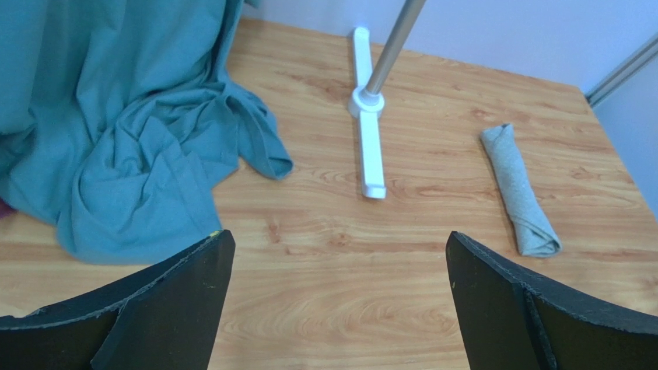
[INFO] farther object (point column 250, row 167 | point column 529, row 316): Point column 250, row 167.
[INFO] closer to viewer point column 422, row 124 vs point column 353, row 305: Point column 353, row 305.
[INFO] deeper of point column 38, row 108 and point column 651, row 256: Point column 651, row 256.
[INFO] distance camera to point column 467, row 91: 77 centimetres.
[INFO] range point column 250, row 167 to point column 651, row 256: 74 centimetres.
[INFO] point-to-point distance point column 467, row 91–point column 529, row 316: 76 centimetres.
